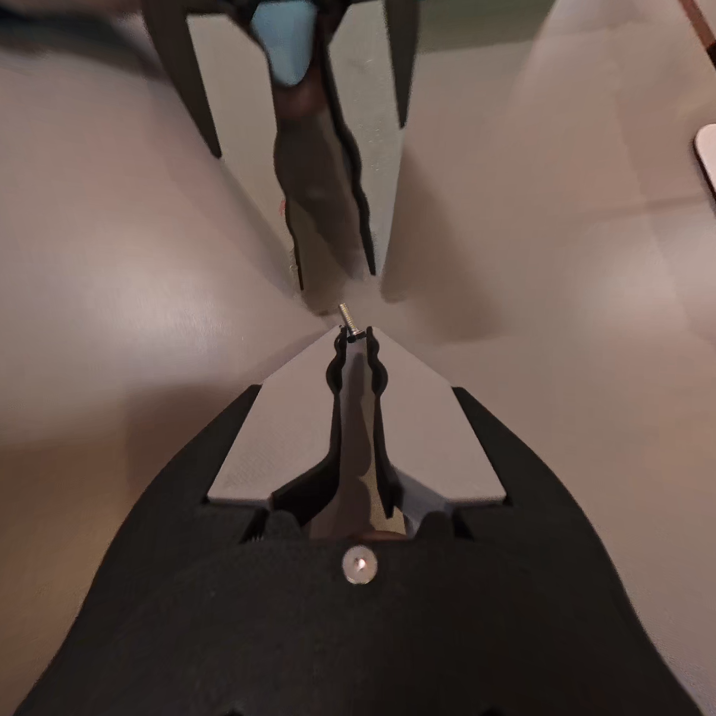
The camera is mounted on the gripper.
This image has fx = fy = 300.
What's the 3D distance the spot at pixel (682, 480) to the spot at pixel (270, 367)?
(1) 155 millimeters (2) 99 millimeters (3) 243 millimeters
3
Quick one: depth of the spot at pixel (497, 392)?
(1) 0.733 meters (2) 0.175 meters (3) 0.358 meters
2
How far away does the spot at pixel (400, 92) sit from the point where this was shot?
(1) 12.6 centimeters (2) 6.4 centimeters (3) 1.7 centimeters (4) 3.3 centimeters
1
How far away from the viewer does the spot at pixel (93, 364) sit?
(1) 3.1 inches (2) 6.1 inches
2
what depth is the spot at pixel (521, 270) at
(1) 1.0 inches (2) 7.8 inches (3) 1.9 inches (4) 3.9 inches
2
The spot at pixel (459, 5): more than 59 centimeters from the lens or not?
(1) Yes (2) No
2
